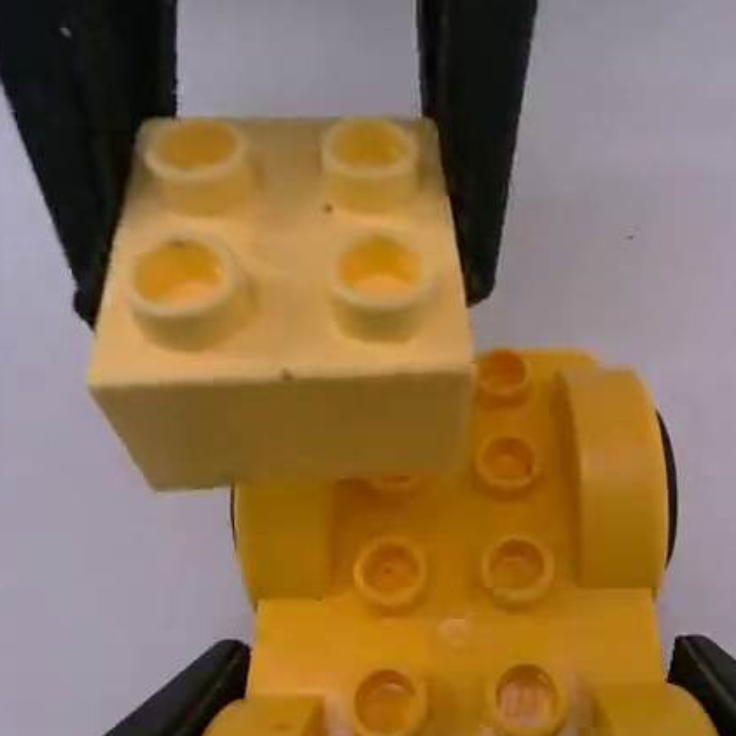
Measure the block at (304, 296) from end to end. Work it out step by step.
Actual size ≈ 3.0 cm
Edge pixels: (103, 308), (462, 287)
Size in pixels = √((462 - 103)² + (308 - 287)²) = 360 px
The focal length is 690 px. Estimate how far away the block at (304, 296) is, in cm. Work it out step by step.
Distance from the camera = focal length · actual size / size in pixels = 690 · 3.0 / 360 = 5.8 cm
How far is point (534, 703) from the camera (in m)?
0.077
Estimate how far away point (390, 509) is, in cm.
8.8
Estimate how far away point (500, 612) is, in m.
0.082
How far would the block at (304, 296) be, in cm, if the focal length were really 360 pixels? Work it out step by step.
Distance from the camera = focal length · actual size / size in pixels = 360 · 3.0 / 360 = 3.0 cm
